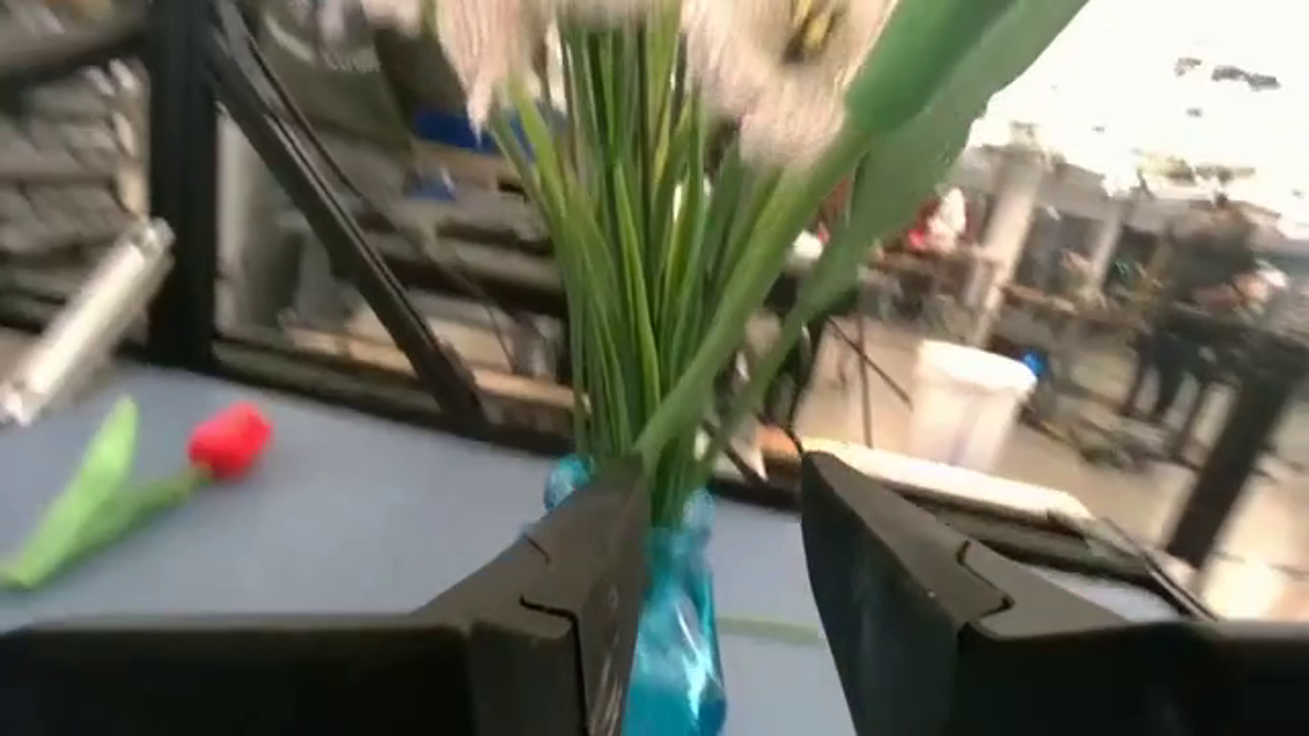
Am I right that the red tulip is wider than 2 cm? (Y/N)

Y.

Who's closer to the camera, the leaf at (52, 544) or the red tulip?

The leaf is the nearer one.

